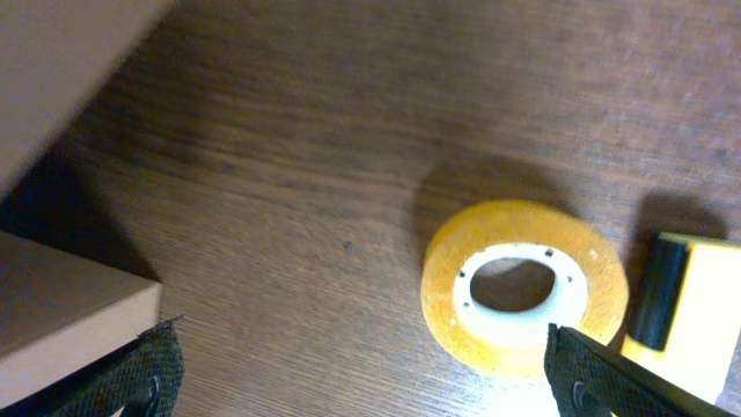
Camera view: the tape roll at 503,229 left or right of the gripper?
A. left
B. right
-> B. right
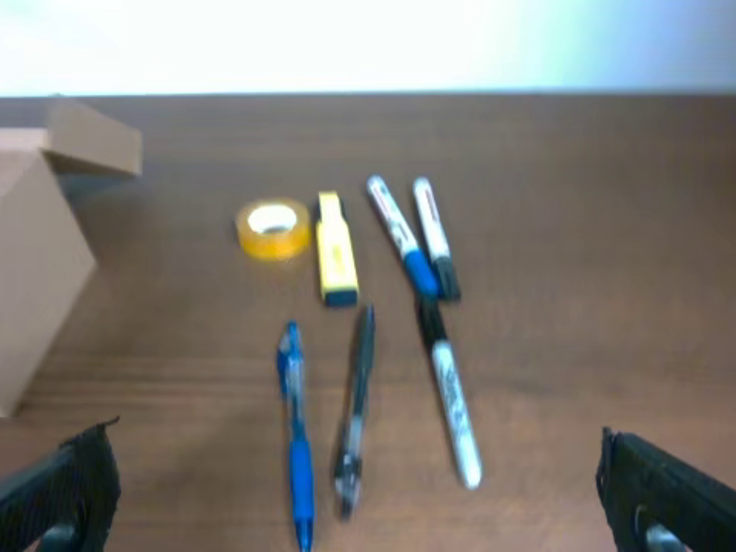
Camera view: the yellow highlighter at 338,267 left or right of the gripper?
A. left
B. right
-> A. left
